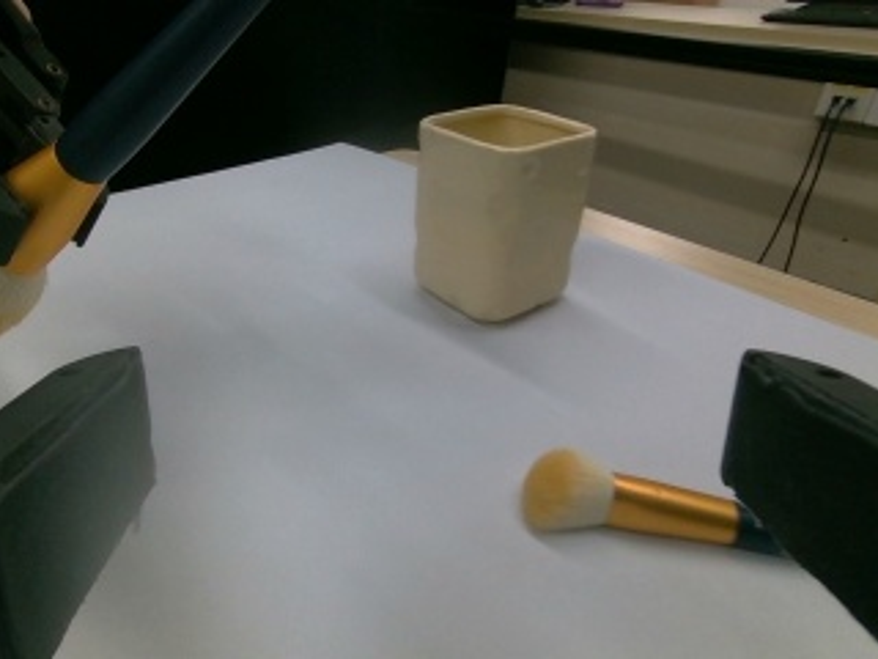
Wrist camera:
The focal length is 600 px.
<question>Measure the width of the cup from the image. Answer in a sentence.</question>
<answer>Side to side, the width of the cup is about 9.3 cm.</answer>
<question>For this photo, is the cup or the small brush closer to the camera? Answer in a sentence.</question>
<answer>Of the cup and the small brush, the lower depth value goes to the small brush.</answer>
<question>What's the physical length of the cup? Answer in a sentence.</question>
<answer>In the real world, the longest dimension of the cup is about 13.9 cm.</answer>
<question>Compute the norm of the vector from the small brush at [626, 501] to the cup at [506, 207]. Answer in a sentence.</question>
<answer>From the small brush to the cup it is 16.0 cm.</answer>
